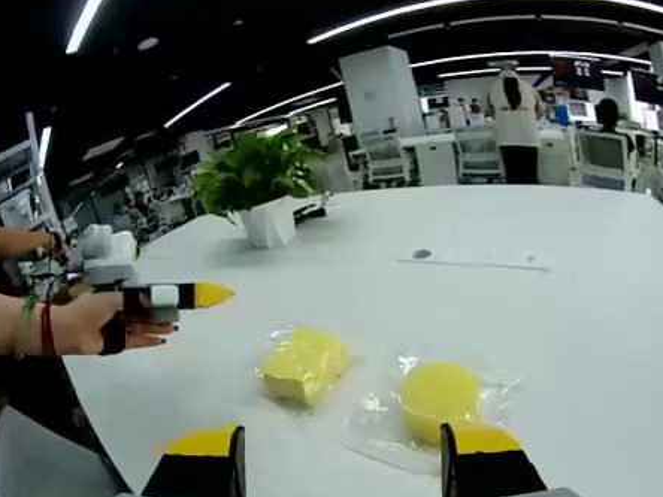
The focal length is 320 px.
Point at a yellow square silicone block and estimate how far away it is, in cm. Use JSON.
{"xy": [305, 364], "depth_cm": 34.0}
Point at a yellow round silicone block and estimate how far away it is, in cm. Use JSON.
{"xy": [441, 394], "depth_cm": 25.9}
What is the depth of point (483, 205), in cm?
79.6
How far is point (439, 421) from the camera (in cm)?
24.0
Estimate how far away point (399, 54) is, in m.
4.66
